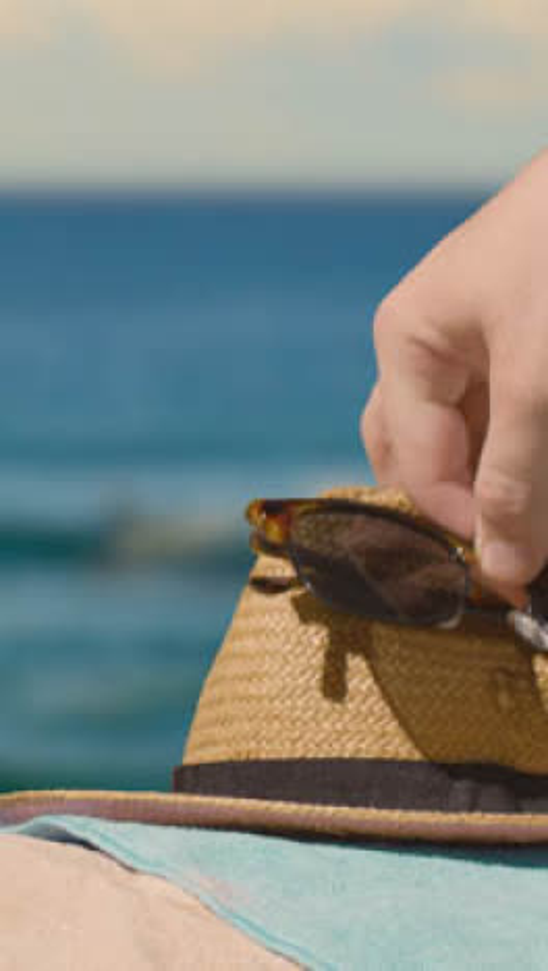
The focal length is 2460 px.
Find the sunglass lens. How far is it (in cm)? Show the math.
Position in the image: (378, 567)
Endpoints: (293, 536), (463, 598)
Size in pixels = √((463 − 293)² + (598 − 536)²) = 181 px
Physical size ≈ 4.7 cm
Distance = focal length × physical size / size in pixels = 2460 × 4.7 / 181 = 63.9 cm
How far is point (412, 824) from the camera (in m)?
0.580
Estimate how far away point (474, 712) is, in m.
0.627
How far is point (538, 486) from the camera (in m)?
0.564
